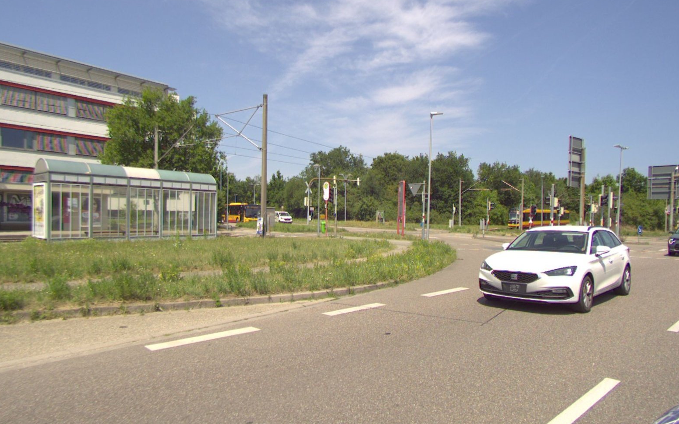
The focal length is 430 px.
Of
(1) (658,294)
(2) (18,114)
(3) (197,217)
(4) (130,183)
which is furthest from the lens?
(2) (18,114)

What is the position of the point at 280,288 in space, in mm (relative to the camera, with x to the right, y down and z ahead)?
(-1155, 1443, 8332)

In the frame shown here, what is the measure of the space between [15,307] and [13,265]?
387 centimetres

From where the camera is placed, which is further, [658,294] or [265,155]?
[265,155]

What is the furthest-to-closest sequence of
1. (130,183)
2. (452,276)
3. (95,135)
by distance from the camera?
(95,135)
(130,183)
(452,276)

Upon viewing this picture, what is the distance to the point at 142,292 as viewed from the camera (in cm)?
686

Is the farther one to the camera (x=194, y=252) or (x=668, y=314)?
(x=194, y=252)

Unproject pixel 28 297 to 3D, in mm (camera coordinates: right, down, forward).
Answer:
(-4789, 1261, 6273)

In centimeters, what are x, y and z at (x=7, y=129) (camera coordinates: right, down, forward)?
(-2633, -628, 3247)

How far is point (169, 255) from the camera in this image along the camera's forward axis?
11994 millimetres

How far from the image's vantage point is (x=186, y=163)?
30.5 meters

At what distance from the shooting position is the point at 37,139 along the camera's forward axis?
34.0 metres

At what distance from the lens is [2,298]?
5.80 meters

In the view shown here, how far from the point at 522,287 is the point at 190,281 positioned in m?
6.03

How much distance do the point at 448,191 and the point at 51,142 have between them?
6339 centimetres

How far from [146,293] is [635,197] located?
264 ft

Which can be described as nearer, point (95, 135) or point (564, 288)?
point (564, 288)

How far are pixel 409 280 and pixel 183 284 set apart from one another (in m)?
6.02

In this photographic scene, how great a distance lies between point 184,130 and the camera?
30681 millimetres

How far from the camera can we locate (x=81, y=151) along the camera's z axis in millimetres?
36724

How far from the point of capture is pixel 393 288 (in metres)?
10.0

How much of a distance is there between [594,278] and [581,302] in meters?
0.49

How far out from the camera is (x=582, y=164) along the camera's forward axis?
28.9 meters
